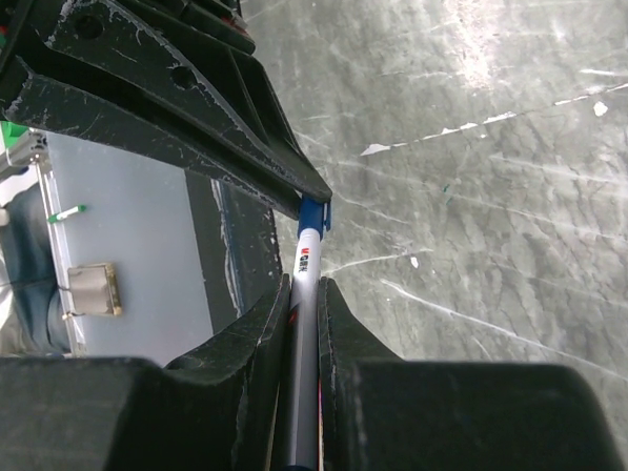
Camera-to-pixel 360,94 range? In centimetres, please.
approx. 30.7 centimetres
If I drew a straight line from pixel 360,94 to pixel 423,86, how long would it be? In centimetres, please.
approx. 5.0 centimetres
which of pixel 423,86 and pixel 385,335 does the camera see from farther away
pixel 385,335
